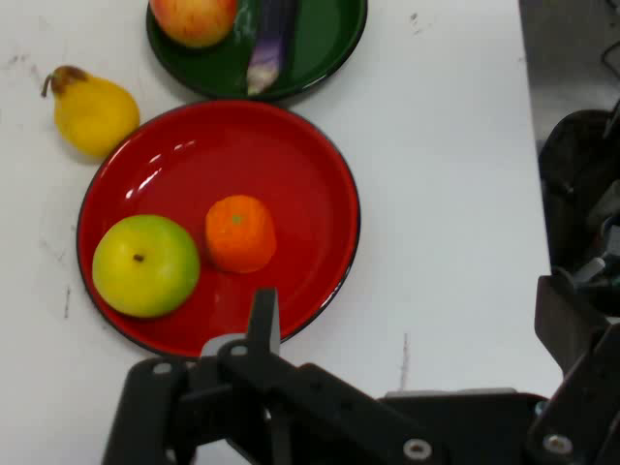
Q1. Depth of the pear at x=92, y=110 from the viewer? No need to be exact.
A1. Looks like 52 centimeters.

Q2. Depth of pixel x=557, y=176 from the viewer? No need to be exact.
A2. Looks like 100 centimeters.

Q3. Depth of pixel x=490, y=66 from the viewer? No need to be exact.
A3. Looks like 59 centimeters.

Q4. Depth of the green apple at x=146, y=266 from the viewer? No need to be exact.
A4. Looks like 46 centimeters.

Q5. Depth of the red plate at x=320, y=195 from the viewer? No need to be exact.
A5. Looks like 52 centimeters.

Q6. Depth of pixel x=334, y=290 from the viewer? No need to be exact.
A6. Looks like 47 centimeters.

